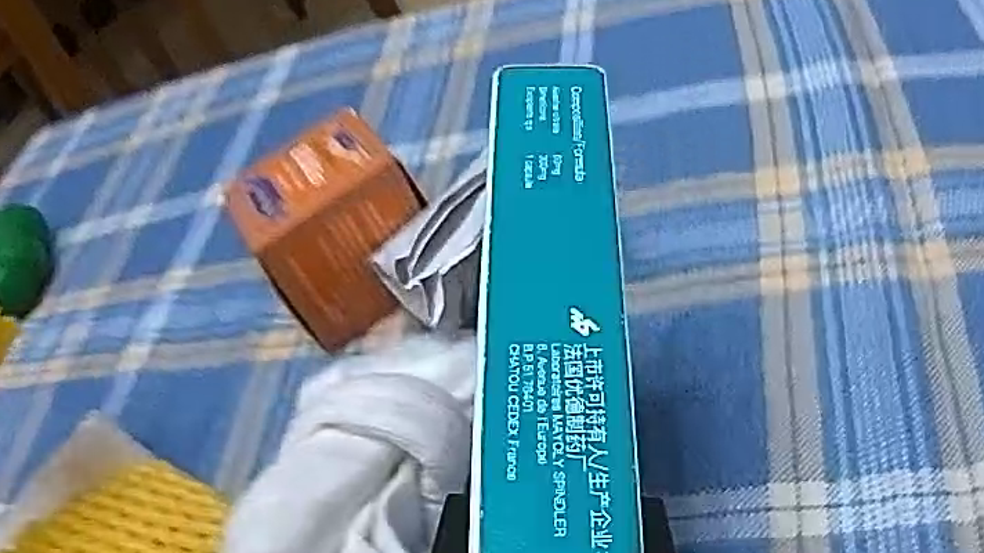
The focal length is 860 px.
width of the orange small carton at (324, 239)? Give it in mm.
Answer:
48 millimeters
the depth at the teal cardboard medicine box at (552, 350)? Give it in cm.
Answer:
10.5 centimeters
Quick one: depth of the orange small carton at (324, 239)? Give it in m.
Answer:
0.227 meters
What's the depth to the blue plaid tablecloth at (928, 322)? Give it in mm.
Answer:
192 millimeters
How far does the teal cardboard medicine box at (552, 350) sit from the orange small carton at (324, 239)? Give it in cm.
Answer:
13.9 centimeters
